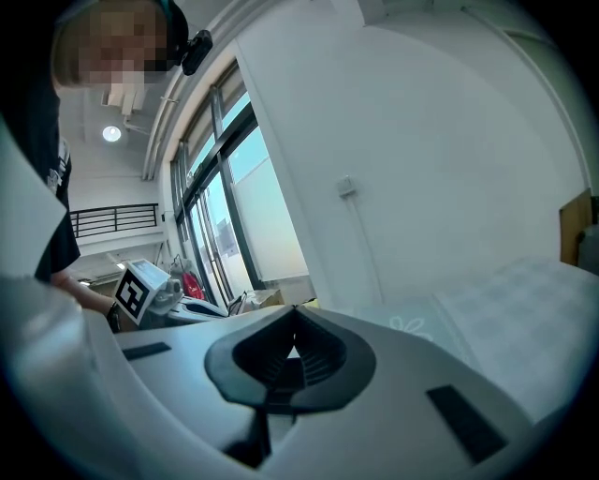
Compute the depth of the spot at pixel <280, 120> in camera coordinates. ~0.8 m
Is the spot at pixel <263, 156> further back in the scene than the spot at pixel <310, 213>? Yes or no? yes
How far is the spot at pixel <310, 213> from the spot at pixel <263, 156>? ~1.0 m
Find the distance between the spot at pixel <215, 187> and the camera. ~1.8 m
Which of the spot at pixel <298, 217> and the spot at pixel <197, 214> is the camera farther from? the spot at pixel <197, 214>
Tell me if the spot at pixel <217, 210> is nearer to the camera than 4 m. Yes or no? yes
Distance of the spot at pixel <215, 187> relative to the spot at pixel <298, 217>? ~1.6 m
